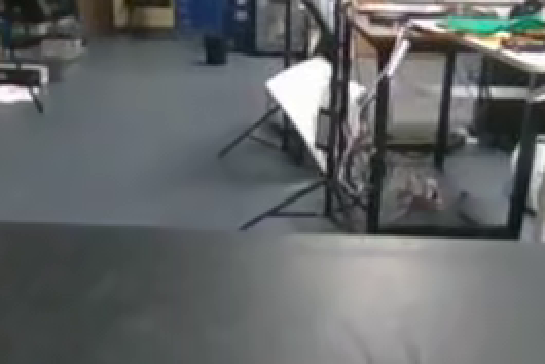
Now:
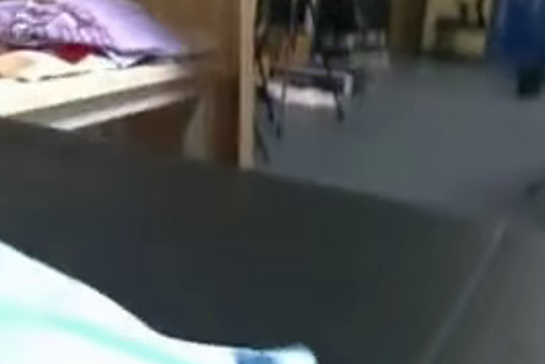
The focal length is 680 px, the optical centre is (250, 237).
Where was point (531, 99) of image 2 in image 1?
[218, 65]
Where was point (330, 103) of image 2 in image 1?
[26, 97]
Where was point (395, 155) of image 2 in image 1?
[99, 140]
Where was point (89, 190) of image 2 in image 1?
out of view
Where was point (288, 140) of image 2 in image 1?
out of view
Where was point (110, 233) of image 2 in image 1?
out of view
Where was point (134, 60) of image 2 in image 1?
out of view
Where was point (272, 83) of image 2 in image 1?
out of view
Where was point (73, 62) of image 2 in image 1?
out of view
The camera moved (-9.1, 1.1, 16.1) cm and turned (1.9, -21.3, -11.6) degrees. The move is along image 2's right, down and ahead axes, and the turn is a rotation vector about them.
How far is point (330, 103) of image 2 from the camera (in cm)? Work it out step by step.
Match in image 1: (26, 97)
Lens distortion: small
Without the rotation = (26, 97) rotated by (-1.9, 21.3, 11.6) degrees = (314, 111)
Disparity in x = 314 - 330 = -16 px
Pixels from centre = 314 - 250 = 64 px
Depth = (focal length × move right - pixels from centre × move ahead) / disparity = (680 × (-9.1) - 64 × 16.1) / (-16) = (-6188 - 1030.4) / (-16) = -7218.4 / (-16) = 451.1 cm
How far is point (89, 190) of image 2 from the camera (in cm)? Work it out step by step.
Match in image 1: out of view, so can't triangulate
Estimated depth ≈ 46.9 cm
